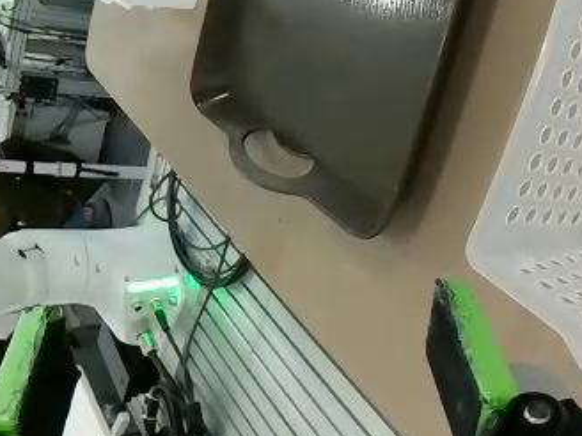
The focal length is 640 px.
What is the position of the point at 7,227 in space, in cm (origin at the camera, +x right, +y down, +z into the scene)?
(-131.7, 6.2, 281.6)

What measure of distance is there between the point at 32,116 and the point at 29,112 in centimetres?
3.1

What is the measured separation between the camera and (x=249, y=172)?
479 millimetres

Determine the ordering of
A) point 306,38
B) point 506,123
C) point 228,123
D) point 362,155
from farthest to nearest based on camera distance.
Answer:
point 228,123, point 306,38, point 362,155, point 506,123

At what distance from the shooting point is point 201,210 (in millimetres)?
898

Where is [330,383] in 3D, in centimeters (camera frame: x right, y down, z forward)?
(4.5, 18.0, 68.3)

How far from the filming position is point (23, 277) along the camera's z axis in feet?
2.655

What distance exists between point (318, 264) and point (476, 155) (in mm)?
163

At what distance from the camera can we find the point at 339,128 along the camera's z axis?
446 mm

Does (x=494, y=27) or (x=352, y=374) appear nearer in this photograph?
(x=494, y=27)

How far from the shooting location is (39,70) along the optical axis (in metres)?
2.349

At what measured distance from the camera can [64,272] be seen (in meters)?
0.842

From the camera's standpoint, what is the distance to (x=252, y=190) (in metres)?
0.546

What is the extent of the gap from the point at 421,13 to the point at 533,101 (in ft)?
0.533

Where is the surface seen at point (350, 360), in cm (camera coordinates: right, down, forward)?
(4.2, 10.0, 44.4)

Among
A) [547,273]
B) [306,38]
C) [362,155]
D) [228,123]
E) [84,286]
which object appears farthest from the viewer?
[84,286]

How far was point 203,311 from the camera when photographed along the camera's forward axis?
2.901 feet

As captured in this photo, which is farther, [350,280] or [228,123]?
[228,123]

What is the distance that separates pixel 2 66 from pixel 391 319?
7.529 feet

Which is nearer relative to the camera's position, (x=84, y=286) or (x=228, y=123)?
(x=228, y=123)

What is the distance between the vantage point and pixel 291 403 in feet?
2.399

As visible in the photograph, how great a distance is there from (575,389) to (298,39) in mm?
321
